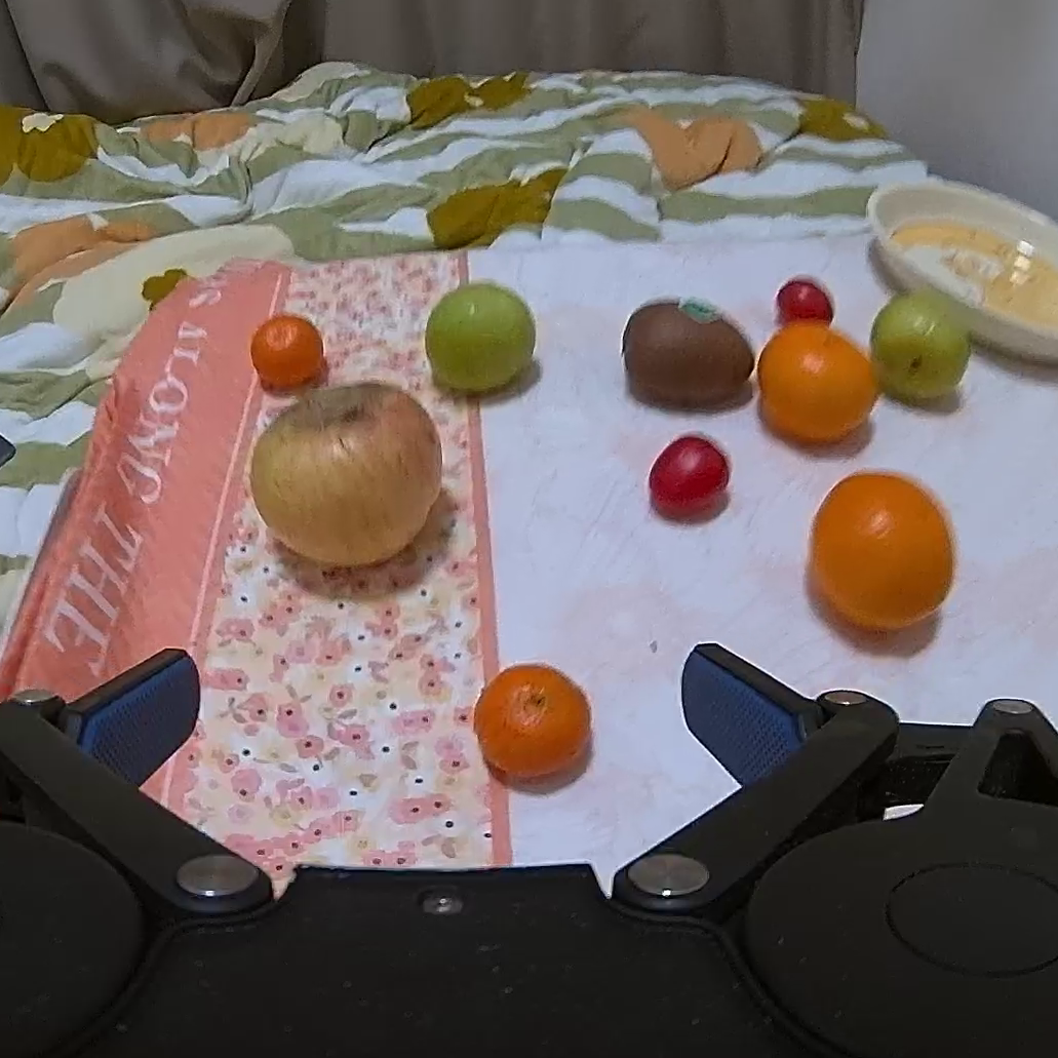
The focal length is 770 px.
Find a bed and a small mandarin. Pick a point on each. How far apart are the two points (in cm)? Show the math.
Bed: pixel (239, 178), depth ≈ 96.8 cm
Small mandarin: pixel (532, 718), depth ≈ 21.9 cm
Offset across the image ≈ 57.5 cm
Depth offset = 96.8 - 21.9 = 74.9 cm
Straight-line distance = √(offset across the image² + depth offset²) = √(57.5² + 74.9²) = 94.4 cm
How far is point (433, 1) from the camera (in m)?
1.299
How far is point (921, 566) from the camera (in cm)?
22.6
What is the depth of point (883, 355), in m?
0.326
